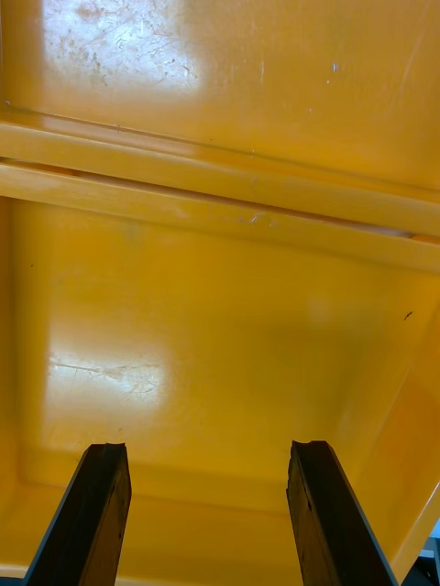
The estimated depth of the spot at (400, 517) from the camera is 0.26 metres.
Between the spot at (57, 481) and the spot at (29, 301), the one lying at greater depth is the spot at (57, 481).
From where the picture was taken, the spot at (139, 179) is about 0.16 metres away.
